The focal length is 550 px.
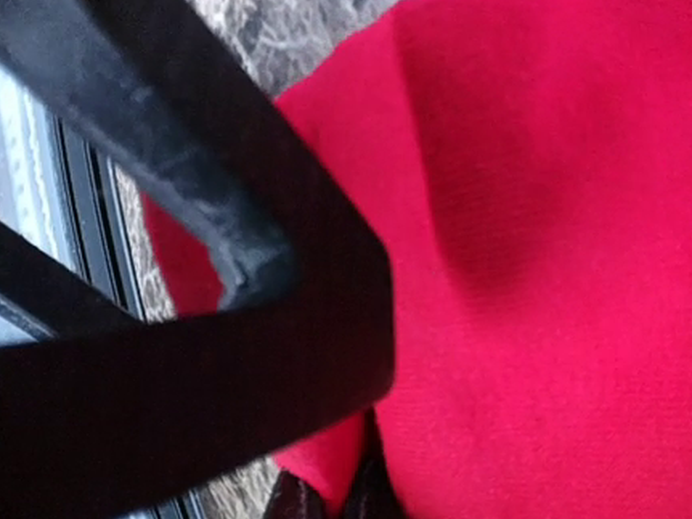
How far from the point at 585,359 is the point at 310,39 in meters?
0.060

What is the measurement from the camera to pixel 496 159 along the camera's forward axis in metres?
0.061

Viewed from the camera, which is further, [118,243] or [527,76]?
[118,243]

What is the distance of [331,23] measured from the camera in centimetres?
7.6

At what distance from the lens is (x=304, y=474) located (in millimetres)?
69

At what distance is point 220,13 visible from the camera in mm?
95

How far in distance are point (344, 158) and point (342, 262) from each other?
3.3 centimetres

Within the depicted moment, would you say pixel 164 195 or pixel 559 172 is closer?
pixel 164 195

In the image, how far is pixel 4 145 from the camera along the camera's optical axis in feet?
0.760

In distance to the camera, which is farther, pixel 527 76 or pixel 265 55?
pixel 265 55

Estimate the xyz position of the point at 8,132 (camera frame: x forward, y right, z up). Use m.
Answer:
(0.218, -0.155, 0.061)

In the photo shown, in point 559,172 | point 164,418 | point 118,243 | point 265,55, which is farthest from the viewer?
point 118,243

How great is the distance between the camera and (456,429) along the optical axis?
6.9 cm

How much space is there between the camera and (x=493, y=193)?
6.2 cm

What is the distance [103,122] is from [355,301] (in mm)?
24

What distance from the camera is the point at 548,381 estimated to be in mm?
61

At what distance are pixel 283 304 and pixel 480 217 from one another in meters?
0.033

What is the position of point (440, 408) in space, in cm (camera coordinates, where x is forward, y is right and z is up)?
(7.0, 1.3, -1.9)

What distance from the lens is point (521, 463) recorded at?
0.209 feet

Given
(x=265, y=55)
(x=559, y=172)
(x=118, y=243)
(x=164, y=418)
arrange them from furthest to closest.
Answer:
(x=118, y=243) → (x=265, y=55) → (x=559, y=172) → (x=164, y=418)

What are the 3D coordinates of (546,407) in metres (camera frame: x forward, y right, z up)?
(0.061, 0.024, -0.017)

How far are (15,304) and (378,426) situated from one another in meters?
0.055
